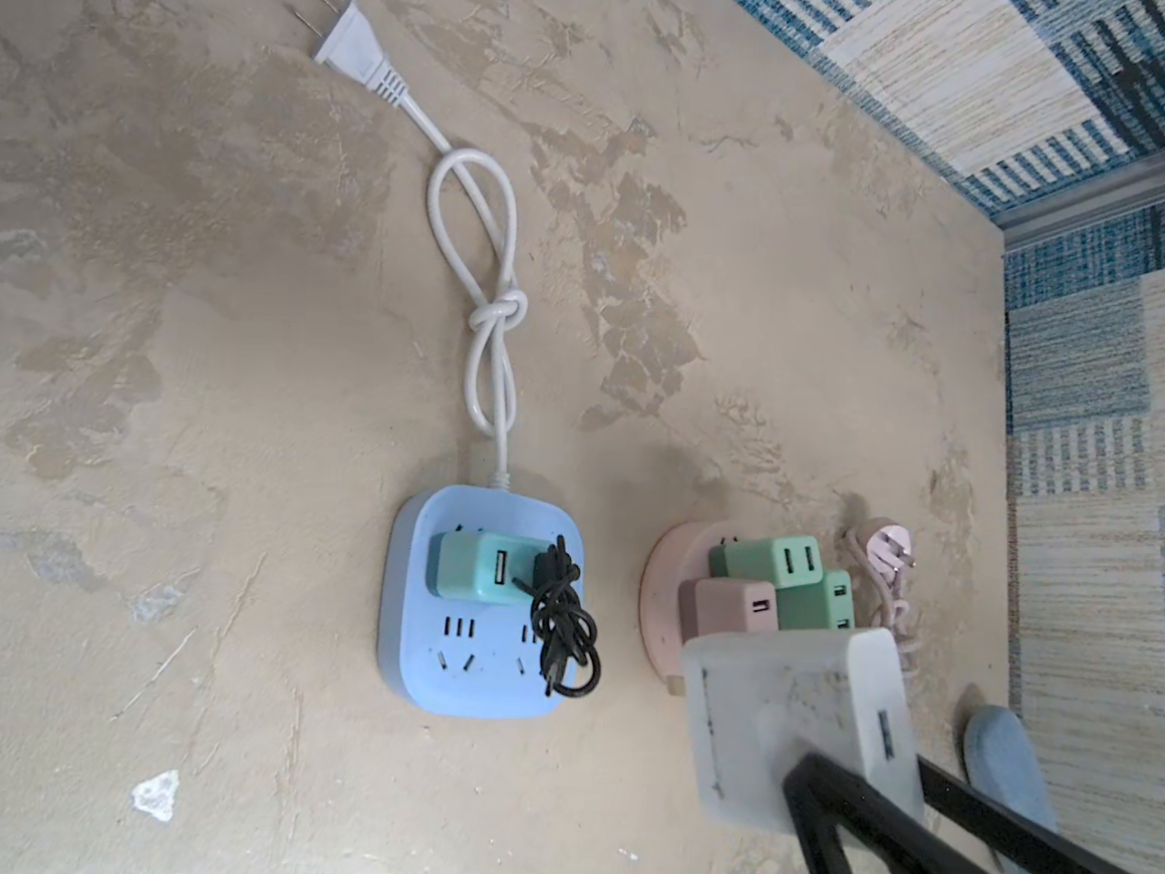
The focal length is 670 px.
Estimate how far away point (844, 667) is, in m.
0.190
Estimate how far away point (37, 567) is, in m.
0.248
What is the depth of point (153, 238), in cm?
26.8
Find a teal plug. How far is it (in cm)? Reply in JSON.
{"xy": [481, 564], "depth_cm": 29.9}
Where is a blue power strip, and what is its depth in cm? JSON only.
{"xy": [454, 647], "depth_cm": 31.2}
